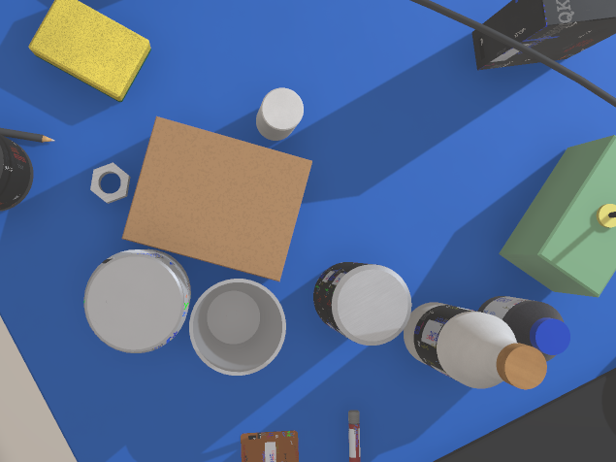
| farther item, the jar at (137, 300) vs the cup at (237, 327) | cup |
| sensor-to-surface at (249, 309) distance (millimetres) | 787 |
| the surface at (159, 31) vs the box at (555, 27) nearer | box at (555, 27) |
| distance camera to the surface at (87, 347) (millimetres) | 771 |
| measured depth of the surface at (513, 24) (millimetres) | 720 |
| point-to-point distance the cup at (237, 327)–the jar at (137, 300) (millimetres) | 172 |
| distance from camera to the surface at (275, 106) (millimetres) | 725 |
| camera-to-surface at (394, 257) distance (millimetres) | 809 |
